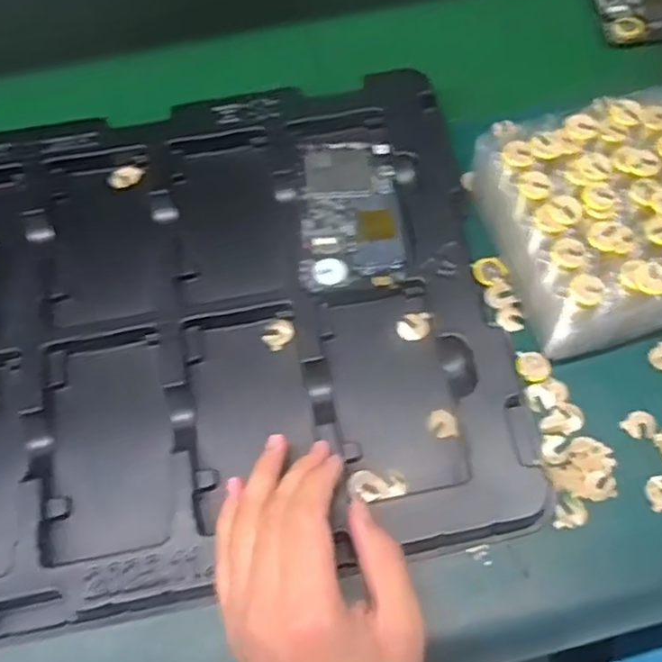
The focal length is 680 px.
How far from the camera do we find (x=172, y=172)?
484 millimetres

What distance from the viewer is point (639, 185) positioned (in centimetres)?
40.2

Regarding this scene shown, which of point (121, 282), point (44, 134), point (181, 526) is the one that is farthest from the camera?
point (44, 134)

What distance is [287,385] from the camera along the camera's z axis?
420 millimetres

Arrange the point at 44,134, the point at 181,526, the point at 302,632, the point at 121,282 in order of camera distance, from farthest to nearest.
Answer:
1. the point at 44,134
2. the point at 121,282
3. the point at 181,526
4. the point at 302,632

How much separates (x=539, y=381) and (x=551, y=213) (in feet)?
0.332

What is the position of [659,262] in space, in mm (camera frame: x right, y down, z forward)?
(190, -40, 378)

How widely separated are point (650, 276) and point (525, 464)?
12.9 centimetres

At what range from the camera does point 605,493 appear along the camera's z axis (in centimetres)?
37.4

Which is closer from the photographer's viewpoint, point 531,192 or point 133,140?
point 531,192

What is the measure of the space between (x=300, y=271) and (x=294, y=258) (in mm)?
15

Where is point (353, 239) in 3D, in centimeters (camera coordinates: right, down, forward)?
(1.5, -5.9, 43.9)

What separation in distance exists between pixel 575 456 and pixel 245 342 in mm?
211

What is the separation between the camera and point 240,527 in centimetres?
34.5

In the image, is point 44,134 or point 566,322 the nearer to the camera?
point 566,322

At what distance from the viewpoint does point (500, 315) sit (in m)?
0.429

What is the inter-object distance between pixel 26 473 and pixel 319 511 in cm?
18.6

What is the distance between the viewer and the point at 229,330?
17.02 inches

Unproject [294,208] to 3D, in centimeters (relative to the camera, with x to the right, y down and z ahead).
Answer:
(-2.4, -8.2, 45.9)

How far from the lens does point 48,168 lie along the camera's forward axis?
1.602 ft

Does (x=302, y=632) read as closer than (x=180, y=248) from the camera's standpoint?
Yes

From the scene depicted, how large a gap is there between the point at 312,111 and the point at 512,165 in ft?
0.506

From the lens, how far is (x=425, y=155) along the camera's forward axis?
1.519 feet
